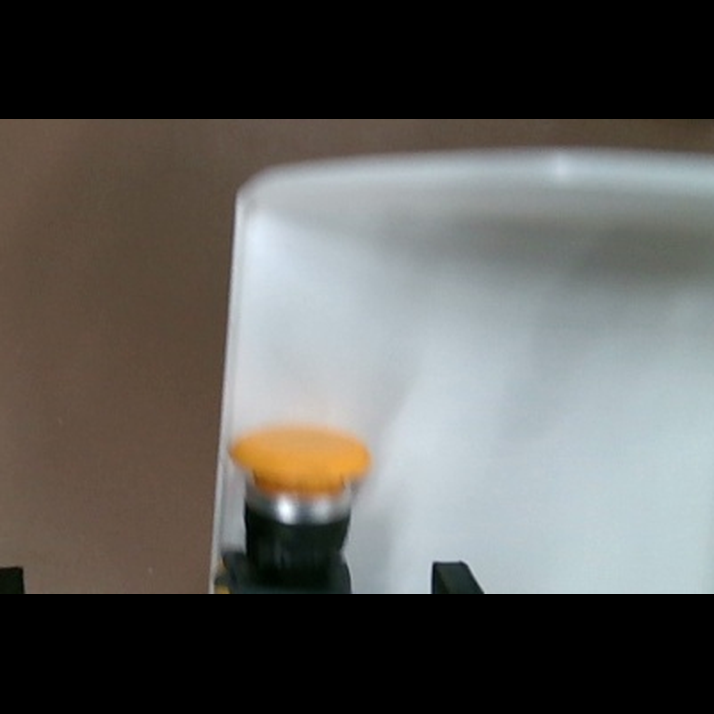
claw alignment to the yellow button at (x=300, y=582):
Right: 0.8 in, then down: 1.4 in
